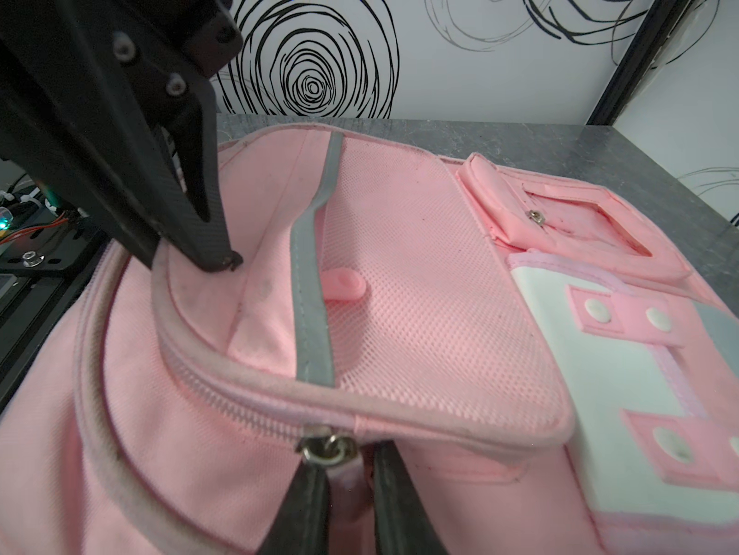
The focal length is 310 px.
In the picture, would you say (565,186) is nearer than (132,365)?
No

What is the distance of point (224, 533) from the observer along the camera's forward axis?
8.2cm

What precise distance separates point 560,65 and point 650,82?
149 millimetres

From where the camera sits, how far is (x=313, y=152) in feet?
0.622

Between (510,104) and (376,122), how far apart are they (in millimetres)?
268

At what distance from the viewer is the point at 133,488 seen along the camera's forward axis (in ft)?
0.261

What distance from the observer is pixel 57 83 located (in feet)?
0.228

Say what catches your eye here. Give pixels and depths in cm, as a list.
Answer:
- bag (419,313): 11.6 cm

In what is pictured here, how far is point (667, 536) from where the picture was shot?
0.358 feet

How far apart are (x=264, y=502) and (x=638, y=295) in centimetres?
20.9

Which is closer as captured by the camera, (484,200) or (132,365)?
(132,365)

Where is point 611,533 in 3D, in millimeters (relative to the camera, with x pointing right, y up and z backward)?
(79, -78, -108)

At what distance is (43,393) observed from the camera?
96 mm

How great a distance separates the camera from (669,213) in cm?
41.1

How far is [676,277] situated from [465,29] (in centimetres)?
47.3

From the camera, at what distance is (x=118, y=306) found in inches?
4.01

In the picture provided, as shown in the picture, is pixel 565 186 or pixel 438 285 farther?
pixel 565 186

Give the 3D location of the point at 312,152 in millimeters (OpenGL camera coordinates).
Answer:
(-36, 72, -190)
